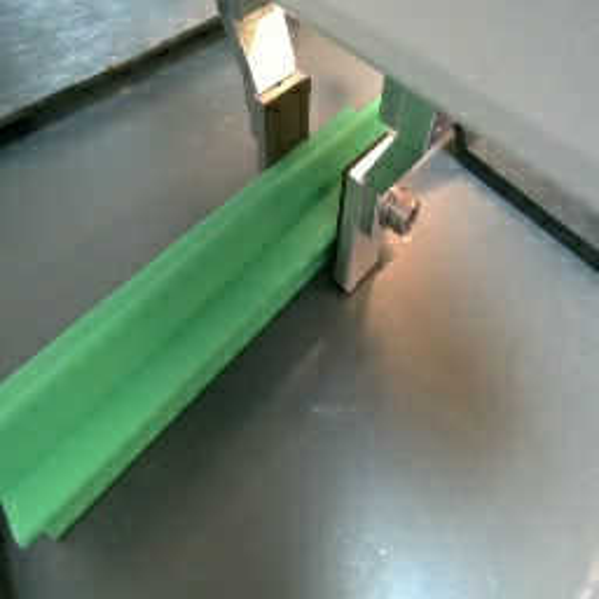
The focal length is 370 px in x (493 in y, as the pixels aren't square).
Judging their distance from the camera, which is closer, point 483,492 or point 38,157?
point 483,492

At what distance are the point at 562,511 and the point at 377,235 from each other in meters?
0.08

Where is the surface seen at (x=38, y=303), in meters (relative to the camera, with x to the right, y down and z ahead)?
(-0.095, 0.000, 0.136)

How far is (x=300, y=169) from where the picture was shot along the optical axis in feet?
0.40

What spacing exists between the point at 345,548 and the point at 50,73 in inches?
8.13

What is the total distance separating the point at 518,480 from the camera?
111mm

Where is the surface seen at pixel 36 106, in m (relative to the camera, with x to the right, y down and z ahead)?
(-0.127, -0.073, 0.179)

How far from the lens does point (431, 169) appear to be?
0.17 m

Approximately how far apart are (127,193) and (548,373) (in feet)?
0.58

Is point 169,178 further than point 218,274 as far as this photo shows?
Yes

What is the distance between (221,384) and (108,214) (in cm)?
8.2

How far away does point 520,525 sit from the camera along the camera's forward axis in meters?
0.10

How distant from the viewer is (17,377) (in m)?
0.09

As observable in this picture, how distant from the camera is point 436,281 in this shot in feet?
0.47

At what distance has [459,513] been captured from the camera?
0.348ft

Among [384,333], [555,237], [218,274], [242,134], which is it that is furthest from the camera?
[242,134]

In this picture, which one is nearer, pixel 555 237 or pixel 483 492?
pixel 483 492

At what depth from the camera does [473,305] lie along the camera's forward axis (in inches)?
5.50

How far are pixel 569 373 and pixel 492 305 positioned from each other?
0.098 ft

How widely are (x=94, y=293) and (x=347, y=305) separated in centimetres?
9.6

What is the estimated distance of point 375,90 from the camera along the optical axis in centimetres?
20.4

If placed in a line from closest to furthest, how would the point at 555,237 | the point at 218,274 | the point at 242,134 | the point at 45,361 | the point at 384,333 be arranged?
the point at 45,361
the point at 218,274
the point at 384,333
the point at 555,237
the point at 242,134

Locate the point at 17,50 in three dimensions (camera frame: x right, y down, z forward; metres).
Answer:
(-0.131, -0.090, 0.173)
